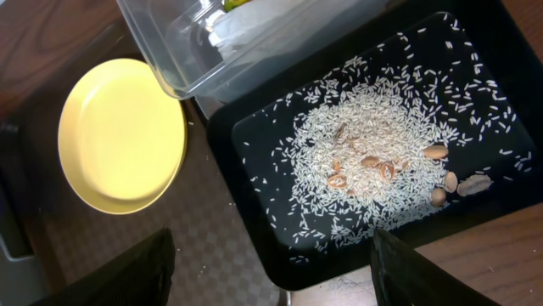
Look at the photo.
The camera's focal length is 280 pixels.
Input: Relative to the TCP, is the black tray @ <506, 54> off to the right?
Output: yes
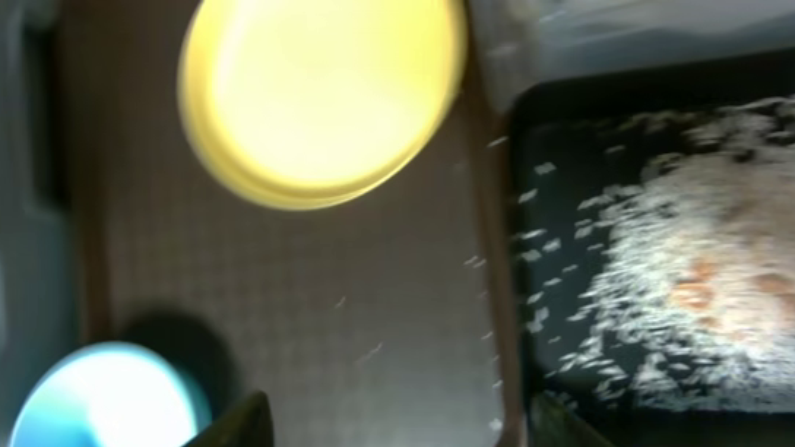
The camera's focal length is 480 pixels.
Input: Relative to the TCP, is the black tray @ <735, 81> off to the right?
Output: yes
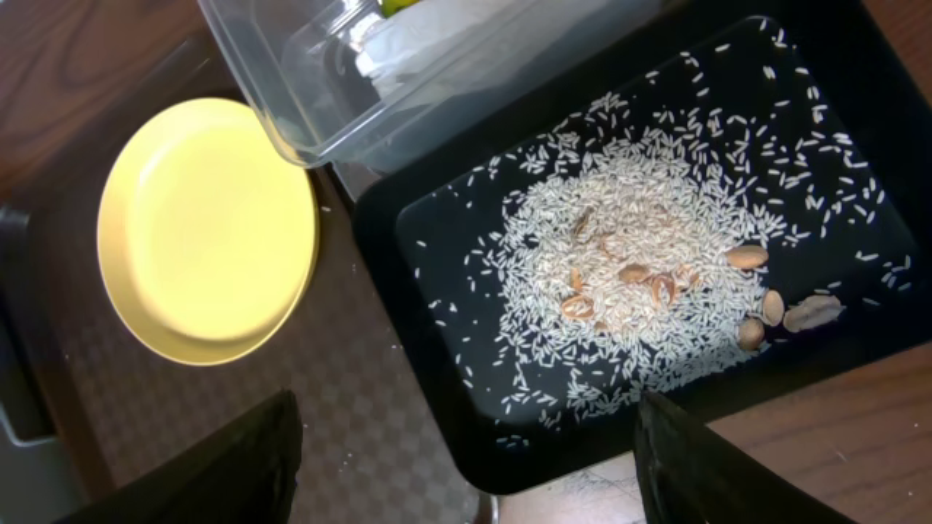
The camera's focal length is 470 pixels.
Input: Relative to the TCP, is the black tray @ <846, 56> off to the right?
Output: yes
